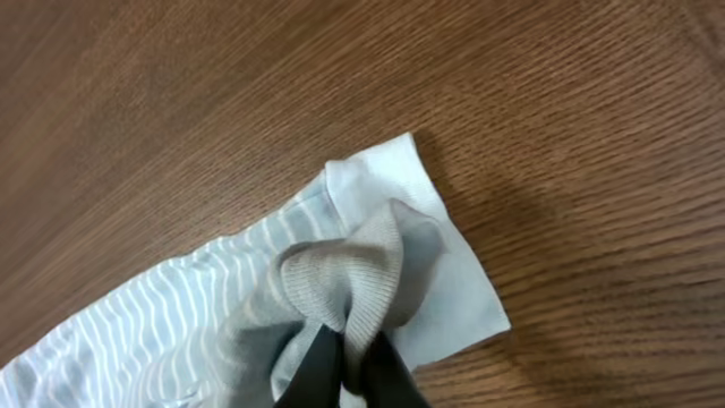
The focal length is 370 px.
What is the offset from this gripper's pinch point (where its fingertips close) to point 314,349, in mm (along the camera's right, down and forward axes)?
(-9, -5, -20)

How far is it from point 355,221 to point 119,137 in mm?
158

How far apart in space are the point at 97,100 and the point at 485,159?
22.6cm

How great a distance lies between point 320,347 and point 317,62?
4.48 inches

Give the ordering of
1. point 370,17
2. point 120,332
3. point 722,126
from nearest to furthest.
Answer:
1. point 722,126
2. point 370,17
3. point 120,332

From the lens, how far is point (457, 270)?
120 mm

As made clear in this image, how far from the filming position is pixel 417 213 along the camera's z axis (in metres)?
0.12

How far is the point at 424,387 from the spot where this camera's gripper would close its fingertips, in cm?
4.6

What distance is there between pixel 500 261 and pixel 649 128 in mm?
55

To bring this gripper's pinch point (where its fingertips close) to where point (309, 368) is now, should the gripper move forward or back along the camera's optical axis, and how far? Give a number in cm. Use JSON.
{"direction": "back", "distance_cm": 2.8}

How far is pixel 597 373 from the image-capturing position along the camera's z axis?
0.10 metres

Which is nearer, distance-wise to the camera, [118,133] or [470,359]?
[470,359]

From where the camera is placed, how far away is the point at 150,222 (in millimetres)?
192

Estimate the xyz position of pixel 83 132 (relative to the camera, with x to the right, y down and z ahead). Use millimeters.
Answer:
(-170, -43, 224)

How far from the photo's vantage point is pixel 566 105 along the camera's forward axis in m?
0.11

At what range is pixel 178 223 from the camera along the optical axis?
182 millimetres

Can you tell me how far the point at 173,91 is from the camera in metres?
0.19

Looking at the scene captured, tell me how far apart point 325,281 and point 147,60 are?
182 mm

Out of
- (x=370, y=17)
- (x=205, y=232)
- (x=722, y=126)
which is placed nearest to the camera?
(x=722, y=126)

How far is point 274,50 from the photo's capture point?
15.9cm

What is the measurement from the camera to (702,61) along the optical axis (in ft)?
0.31

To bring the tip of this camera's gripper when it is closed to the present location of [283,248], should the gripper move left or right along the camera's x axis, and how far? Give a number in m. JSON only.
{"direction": "left", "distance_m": 0.031}

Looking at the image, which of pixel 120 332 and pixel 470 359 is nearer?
pixel 470 359

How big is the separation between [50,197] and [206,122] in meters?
0.15

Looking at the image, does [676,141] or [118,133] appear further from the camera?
[118,133]

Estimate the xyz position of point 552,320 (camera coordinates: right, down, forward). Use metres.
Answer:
(0.057, 0.035, 0.108)

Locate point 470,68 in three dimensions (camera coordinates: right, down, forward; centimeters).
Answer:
(3.7, -4.5, 12.2)
